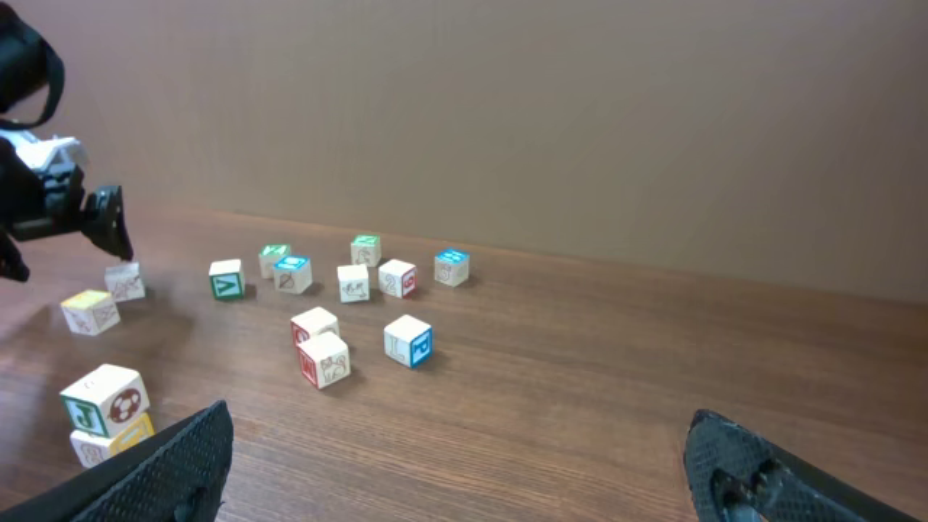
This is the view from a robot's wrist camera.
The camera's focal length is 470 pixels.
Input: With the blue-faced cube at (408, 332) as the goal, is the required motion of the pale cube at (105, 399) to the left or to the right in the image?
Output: Right
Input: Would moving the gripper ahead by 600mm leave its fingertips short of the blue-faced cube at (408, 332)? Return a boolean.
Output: False
